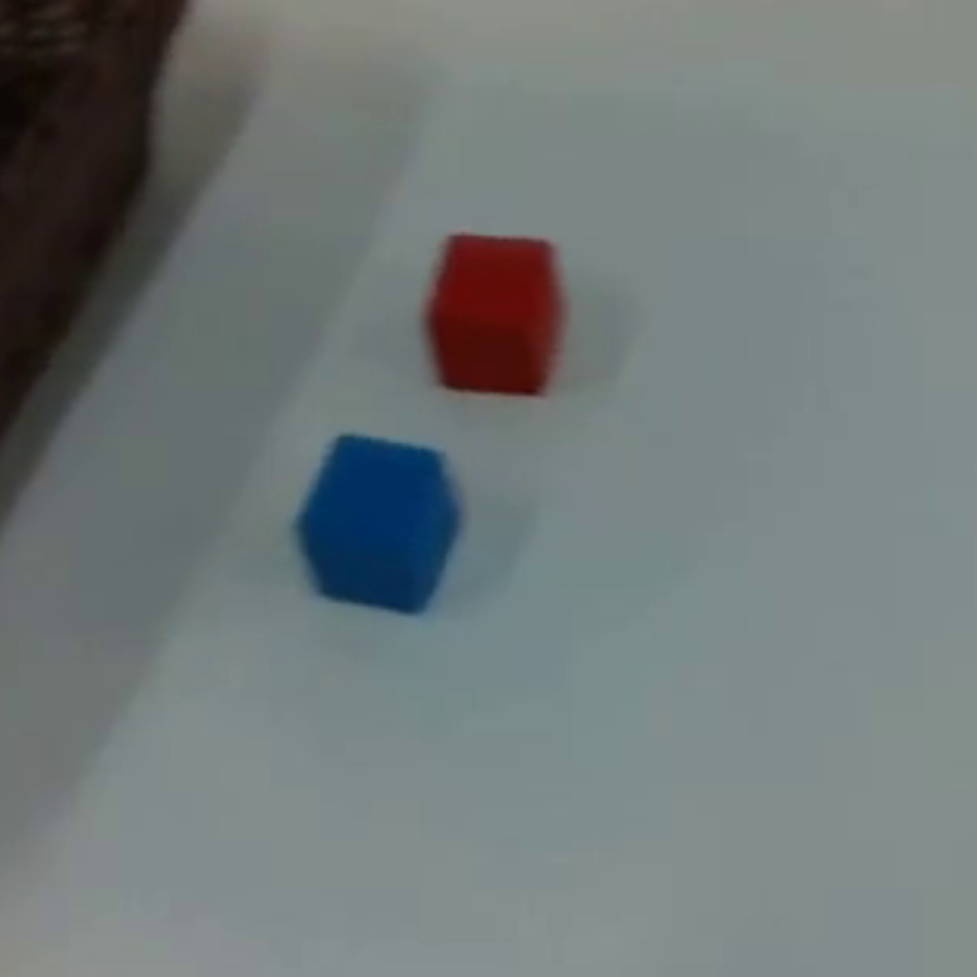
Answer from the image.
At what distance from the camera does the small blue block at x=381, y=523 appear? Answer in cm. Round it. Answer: Approx. 46 cm
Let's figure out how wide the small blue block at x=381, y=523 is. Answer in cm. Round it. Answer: Approx. 4 cm
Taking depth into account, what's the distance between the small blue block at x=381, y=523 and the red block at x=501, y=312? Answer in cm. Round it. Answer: Approx. 7 cm
